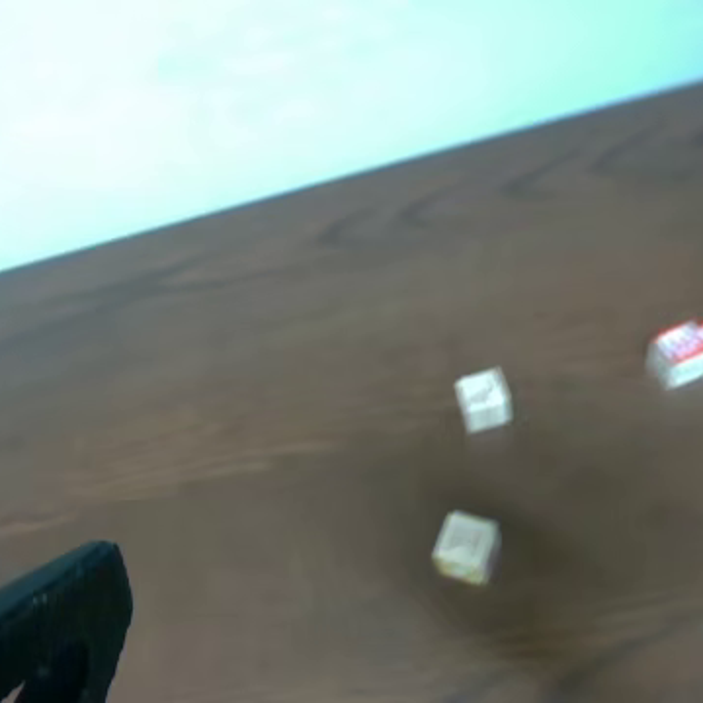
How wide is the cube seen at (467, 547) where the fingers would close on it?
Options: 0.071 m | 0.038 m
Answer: 0.038 m
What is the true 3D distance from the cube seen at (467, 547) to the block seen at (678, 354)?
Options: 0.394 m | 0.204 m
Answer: 0.204 m
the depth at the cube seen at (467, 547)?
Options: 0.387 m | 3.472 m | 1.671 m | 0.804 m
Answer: 0.387 m
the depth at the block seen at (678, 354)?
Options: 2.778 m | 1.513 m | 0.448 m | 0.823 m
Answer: 0.448 m
